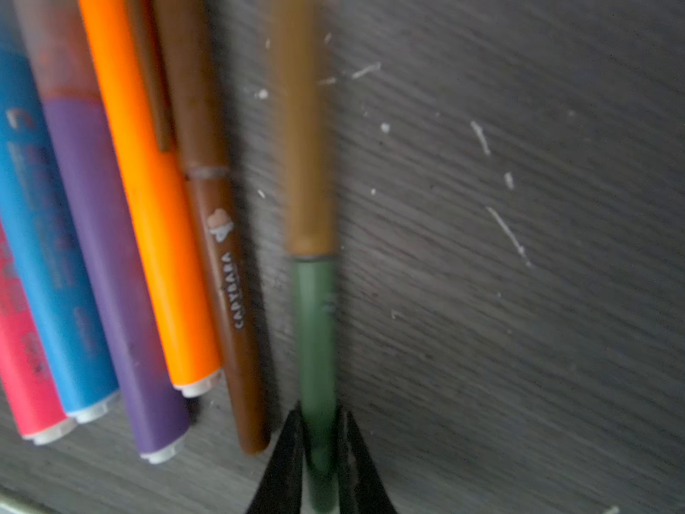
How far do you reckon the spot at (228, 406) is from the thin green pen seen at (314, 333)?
0.042 metres.
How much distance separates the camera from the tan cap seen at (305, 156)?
0.077 metres.
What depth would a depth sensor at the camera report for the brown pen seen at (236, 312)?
0.078 metres.
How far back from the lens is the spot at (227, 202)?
0.074 metres.
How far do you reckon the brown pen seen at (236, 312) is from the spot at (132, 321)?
0.029 metres.
